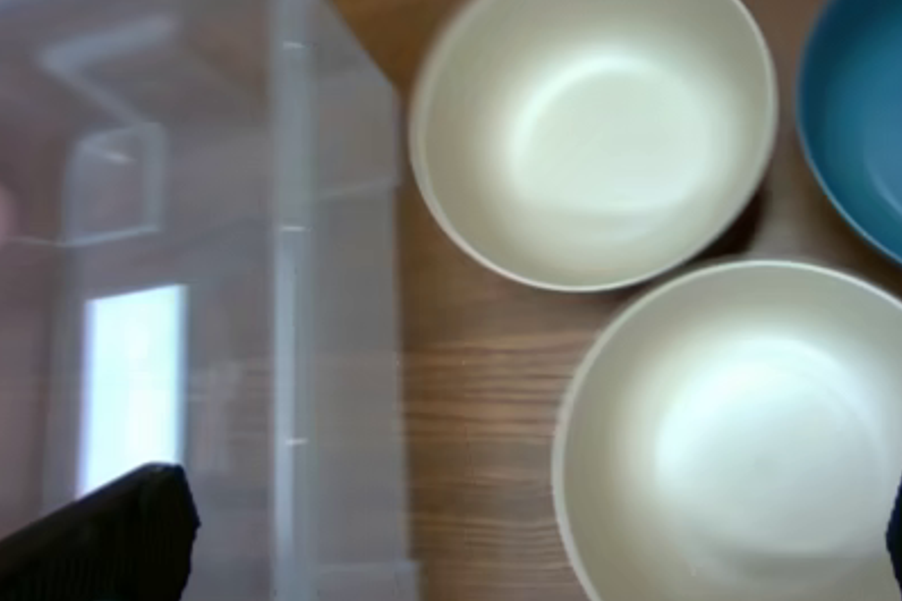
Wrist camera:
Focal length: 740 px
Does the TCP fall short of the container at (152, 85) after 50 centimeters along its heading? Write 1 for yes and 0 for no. 0
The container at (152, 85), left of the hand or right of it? Left.
